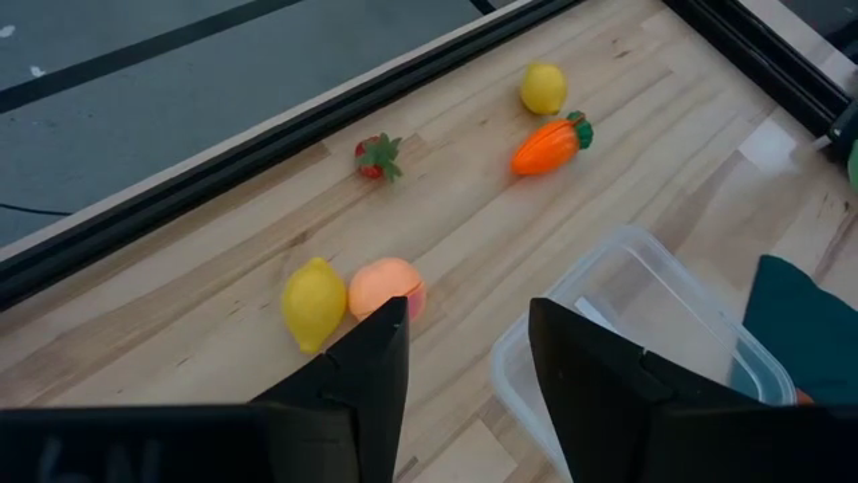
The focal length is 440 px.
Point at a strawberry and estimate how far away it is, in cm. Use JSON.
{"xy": [378, 154], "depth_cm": 34.7}
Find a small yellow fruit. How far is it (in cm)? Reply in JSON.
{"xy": [543, 89], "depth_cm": 40.9}
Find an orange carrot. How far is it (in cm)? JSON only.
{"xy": [550, 144], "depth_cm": 38.2}
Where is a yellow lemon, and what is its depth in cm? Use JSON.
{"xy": [314, 305], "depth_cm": 28.0}
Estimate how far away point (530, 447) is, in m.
0.310
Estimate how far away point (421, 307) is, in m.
0.306
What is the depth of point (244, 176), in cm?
34.0
